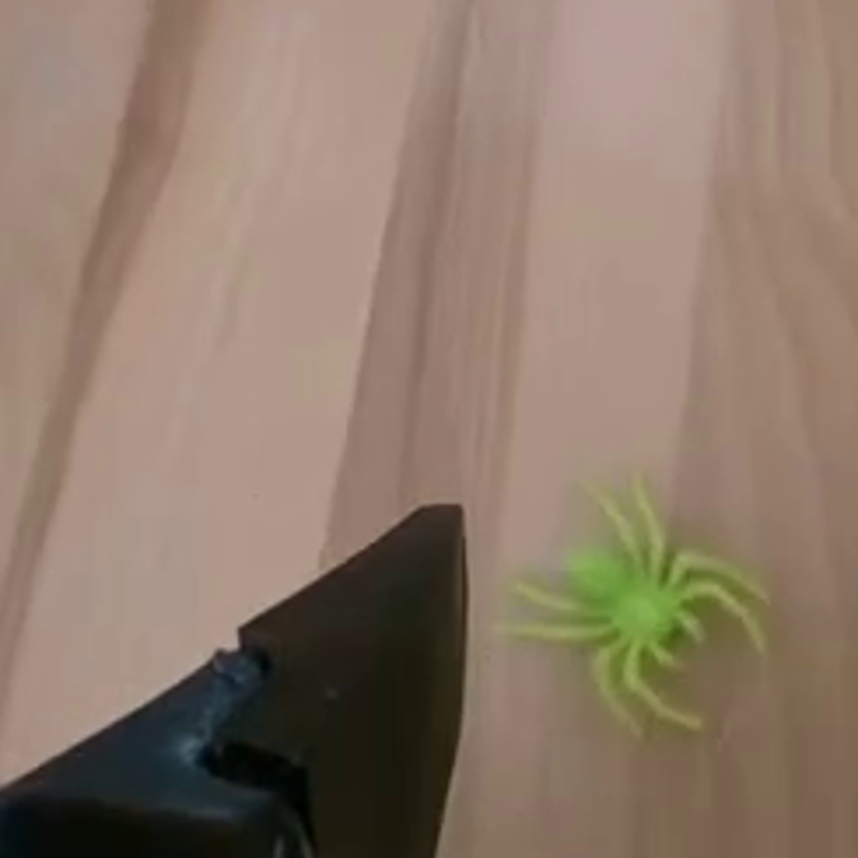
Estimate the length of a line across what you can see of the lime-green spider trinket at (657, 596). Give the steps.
Physical size ≈ 1.8 cm
Edge pixels: (596, 670), (695, 552)
Apparent size = √((695 - 596)² + (670 - 552)²) = 154 px
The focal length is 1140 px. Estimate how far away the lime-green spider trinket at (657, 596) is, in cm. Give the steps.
Depth = focal length · physical size / apparent size = 1140 · 1.8 / 154 = 13.3 cm
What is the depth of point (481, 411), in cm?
14.7
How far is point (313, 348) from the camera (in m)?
0.155
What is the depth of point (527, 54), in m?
0.166
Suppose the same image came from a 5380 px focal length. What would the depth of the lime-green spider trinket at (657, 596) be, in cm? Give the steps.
Depth = focal length · physical size / apparent size = 5380 · 1.8 / 154 = 62.9 cm
